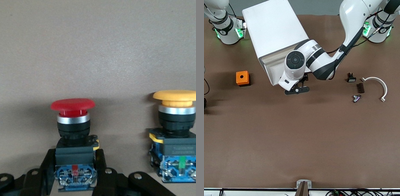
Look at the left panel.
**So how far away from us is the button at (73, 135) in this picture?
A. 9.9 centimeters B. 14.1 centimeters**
B

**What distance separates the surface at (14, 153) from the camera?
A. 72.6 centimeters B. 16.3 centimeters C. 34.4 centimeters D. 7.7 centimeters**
B

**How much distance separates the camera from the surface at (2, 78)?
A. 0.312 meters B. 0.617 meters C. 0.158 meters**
C

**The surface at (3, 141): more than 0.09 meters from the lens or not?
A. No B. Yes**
B

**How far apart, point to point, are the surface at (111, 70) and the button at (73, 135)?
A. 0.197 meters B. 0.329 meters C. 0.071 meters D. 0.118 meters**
C

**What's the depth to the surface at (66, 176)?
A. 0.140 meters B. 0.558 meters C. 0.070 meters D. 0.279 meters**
A

